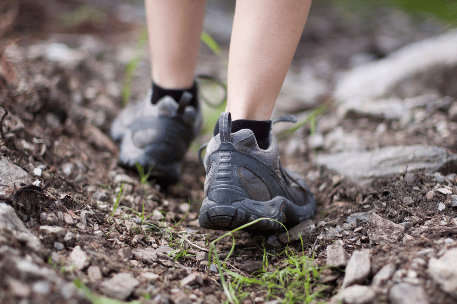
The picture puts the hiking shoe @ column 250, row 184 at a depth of 17.3 inches.
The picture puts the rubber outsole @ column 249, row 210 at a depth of 16.6 inches.
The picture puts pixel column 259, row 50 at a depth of 16.6 inches.
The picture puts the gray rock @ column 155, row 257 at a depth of 16.0 inches.
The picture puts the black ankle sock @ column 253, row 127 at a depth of 17.8 inches.
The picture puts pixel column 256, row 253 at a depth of 17.7 inches.
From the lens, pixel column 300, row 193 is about 19.9 inches away.
